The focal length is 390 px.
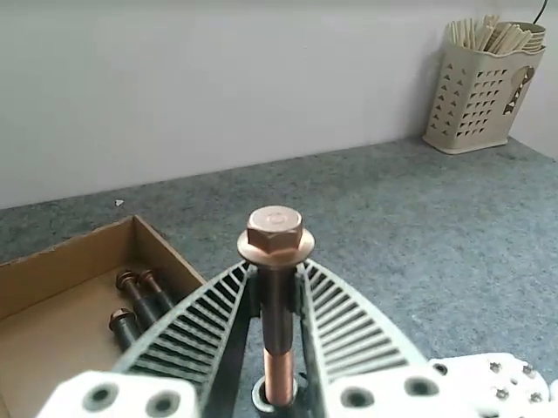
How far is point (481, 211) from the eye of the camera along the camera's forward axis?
515 mm

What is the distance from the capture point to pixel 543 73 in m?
0.71

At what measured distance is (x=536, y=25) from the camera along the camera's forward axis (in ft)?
2.01

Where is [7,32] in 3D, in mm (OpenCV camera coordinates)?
(-252, -163, 362)

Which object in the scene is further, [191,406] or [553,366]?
[553,366]

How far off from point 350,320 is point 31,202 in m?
0.47

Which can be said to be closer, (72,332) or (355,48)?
(72,332)

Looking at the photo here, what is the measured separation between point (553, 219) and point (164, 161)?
508 millimetres

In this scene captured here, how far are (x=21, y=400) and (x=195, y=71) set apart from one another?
0.36 metres

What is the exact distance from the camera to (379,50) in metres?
0.56

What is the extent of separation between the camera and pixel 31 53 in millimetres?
380

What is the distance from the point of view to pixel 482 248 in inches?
17.72

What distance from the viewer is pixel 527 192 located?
0.56m

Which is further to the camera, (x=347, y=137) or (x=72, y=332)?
(x=347, y=137)

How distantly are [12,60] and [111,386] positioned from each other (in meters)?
0.41

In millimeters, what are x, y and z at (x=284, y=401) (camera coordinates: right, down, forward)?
(2, 71, 146)

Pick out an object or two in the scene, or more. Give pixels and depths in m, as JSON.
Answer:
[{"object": "white wall", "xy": [219, 78], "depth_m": 0.478}, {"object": "copper-coloured hex-head flange bolt", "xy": [276, 236], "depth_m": 0.112}]

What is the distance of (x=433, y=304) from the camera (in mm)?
375
